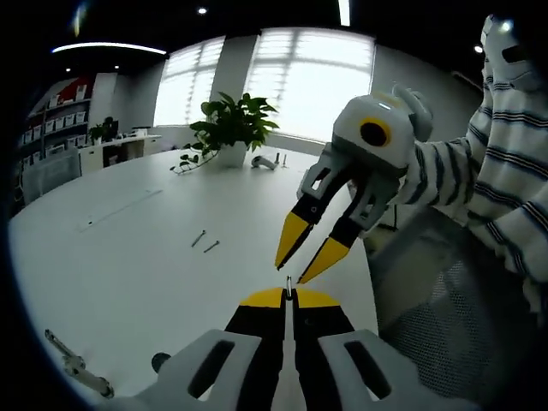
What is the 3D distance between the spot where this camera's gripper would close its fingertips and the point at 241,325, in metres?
0.06

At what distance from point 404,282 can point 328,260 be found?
20.4 cm

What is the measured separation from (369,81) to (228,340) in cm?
271.5

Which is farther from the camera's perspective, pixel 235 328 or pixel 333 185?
pixel 333 185

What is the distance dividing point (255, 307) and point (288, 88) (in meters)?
2.63

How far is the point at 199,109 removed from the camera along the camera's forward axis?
8.269 ft

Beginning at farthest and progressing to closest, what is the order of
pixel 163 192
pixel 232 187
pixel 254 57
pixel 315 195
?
pixel 254 57 → pixel 232 187 → pixel 163 192 → pixel 315 195

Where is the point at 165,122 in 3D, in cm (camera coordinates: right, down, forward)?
(-240.9, -174.8, 273.0)

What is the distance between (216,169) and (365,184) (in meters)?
0.69

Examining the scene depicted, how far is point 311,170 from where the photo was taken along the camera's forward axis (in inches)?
6.68

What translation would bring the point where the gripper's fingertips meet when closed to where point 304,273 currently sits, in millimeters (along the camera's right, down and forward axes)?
(11, -6, 27)

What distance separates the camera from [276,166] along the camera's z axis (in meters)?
0.92

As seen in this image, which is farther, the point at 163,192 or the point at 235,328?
the point at 163,192

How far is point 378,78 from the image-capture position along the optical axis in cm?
165.5

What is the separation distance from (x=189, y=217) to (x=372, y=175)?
1.177ft

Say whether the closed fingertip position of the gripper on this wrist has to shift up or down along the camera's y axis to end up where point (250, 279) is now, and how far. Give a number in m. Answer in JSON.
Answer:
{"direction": "down", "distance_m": 0.041}

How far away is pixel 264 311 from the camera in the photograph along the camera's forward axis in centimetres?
8.1

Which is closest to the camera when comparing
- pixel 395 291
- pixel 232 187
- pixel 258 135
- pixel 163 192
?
pixel 395 291

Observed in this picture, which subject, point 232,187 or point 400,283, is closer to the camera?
point 400,283

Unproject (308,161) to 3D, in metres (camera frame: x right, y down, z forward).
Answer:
(0.170, -0.364, 1.336)

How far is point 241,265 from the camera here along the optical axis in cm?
26.6

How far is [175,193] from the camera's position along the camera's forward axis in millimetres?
447

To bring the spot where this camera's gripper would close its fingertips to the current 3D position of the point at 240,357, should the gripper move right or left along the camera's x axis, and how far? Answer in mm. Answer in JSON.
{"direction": "left", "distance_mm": 19}

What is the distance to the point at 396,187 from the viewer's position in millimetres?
148

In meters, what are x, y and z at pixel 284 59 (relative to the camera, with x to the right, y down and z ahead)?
(-0.022, -2.119, 1.920)

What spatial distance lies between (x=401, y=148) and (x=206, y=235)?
0.33 meters

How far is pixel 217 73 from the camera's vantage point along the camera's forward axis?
2135 mm
